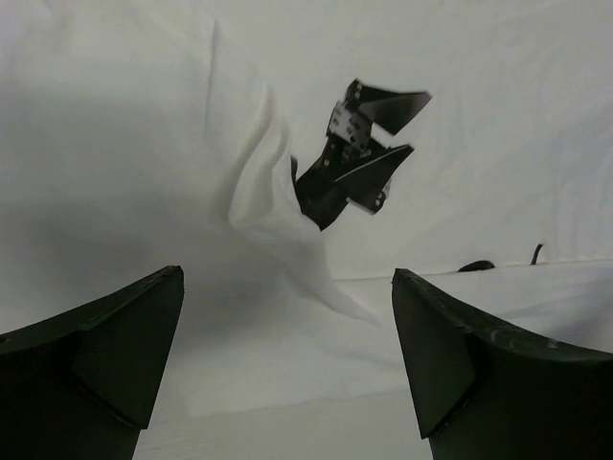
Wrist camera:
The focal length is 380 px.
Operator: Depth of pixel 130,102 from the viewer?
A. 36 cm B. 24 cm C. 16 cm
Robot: C
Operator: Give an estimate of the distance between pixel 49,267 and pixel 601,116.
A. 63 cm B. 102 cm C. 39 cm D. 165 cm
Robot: C
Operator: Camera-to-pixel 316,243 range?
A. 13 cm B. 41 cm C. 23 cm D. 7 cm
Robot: C
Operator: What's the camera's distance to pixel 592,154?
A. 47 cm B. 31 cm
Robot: B
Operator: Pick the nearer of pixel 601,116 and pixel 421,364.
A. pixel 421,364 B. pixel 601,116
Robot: A
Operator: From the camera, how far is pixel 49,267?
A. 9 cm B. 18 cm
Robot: B
